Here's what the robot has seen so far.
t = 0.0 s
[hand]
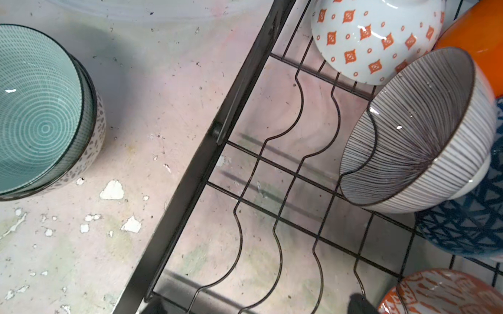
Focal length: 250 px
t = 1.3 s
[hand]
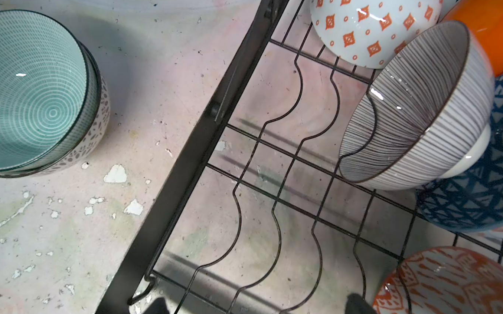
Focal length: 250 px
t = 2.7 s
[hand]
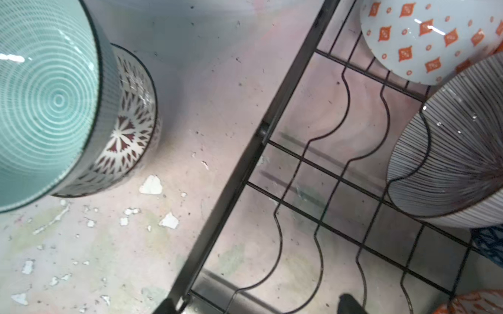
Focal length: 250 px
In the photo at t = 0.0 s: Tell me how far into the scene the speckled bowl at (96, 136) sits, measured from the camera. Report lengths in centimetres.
19.2 cm
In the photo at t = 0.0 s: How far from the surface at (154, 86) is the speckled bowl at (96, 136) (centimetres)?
8.7 cm
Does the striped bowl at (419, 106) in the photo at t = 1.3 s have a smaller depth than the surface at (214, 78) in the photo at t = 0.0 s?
yes
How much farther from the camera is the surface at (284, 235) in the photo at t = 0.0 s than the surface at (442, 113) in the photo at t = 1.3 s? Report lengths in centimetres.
9.9 cm
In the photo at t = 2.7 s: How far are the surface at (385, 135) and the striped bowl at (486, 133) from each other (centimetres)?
6.9 cm
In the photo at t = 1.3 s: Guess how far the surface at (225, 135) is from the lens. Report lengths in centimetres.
24.6 cm
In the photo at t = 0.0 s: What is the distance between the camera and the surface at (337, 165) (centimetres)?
24.1 cm
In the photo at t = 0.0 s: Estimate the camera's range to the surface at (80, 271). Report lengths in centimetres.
21.6 cm
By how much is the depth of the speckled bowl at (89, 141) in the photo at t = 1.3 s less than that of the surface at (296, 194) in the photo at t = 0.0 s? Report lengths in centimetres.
3.7 cm
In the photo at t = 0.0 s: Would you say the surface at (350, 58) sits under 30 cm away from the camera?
yes
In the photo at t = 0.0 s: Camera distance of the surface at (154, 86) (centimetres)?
25.8 cm
